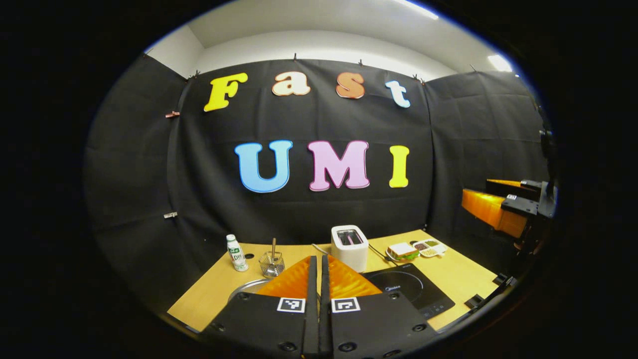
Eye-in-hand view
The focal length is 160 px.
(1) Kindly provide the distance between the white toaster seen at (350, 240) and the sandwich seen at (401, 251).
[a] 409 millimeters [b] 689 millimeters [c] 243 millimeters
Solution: c
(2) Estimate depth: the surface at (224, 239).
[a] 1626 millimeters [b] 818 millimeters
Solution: b
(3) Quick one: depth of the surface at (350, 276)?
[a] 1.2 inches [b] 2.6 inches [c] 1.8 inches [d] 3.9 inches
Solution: d
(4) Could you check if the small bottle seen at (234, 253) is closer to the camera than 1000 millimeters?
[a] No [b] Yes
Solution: b
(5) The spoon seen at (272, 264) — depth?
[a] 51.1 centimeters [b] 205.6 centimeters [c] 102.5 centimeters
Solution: a
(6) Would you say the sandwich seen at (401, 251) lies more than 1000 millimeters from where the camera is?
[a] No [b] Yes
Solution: a
